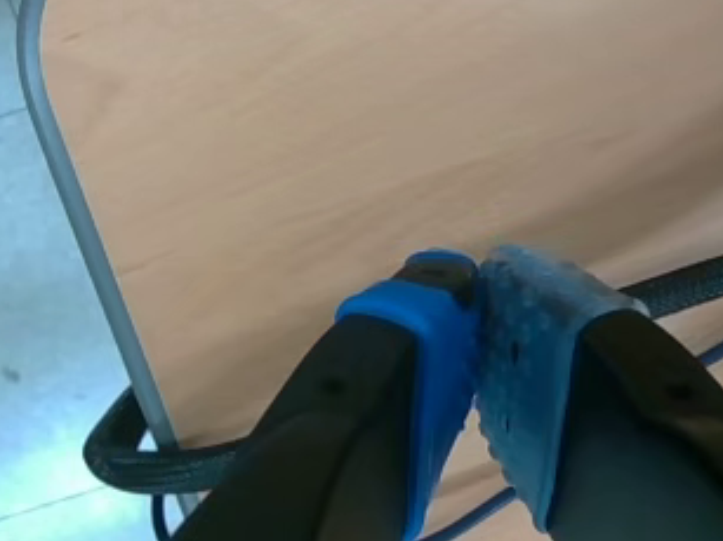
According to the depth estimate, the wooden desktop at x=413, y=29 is 291 millimetres from the camera.
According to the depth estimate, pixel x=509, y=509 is 342 millimetres from the camera.
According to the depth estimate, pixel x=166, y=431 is 322 millimetres from the camera.
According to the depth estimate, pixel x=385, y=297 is 112 millimetres from the camera.
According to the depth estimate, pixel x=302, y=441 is 84 millimetres from the camera.
